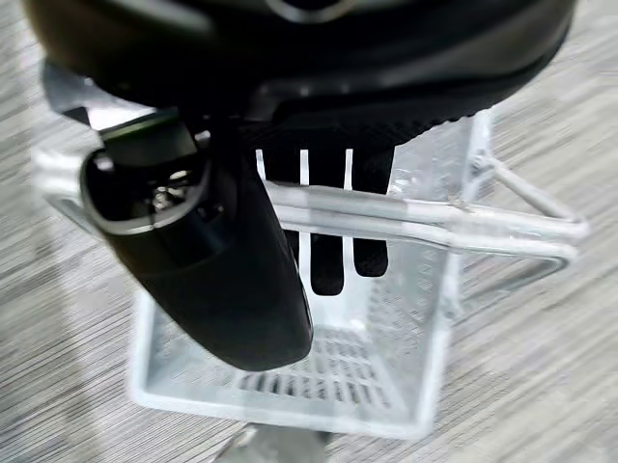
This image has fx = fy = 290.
The surface at (228,314) and the surface at (298,343) sit about 0.035m from each other.
A string stretched from the surface at (379,211) to the surface at (341,386) would measure 0.266m.
The distance from the camera to the surface at (298,343) is 0.099m.
